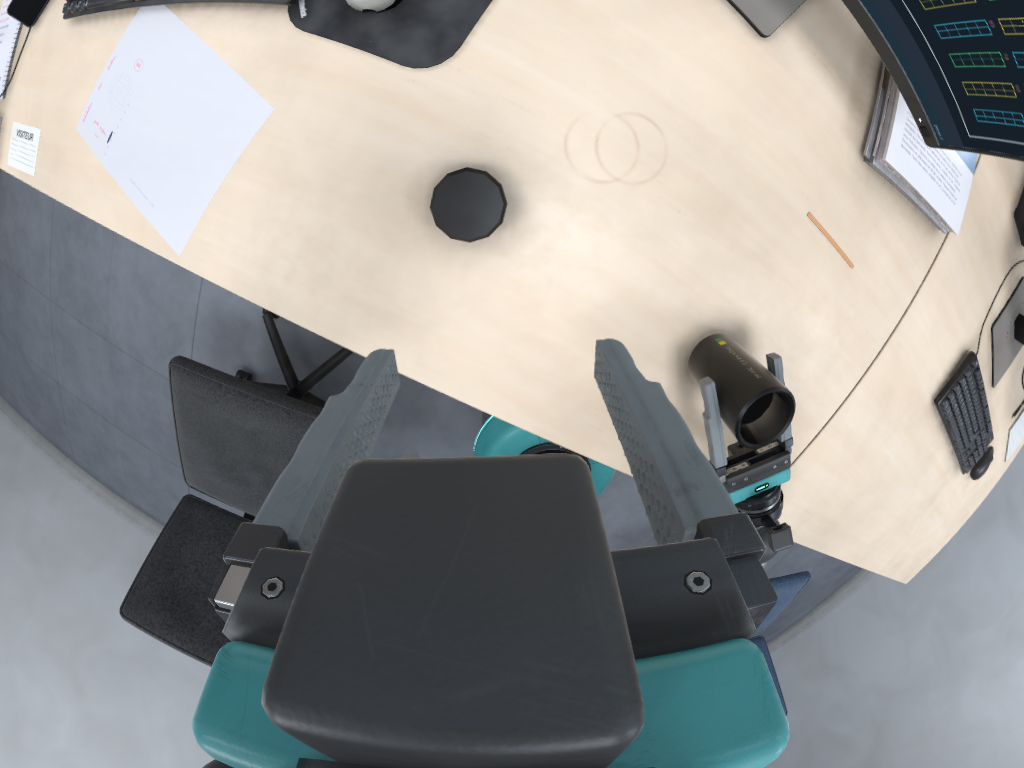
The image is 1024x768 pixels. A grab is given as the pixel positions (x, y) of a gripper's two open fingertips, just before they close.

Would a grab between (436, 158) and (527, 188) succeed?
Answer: No

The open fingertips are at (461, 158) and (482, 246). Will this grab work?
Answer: Yes

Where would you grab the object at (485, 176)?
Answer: [[436, 170], [503, 236]]

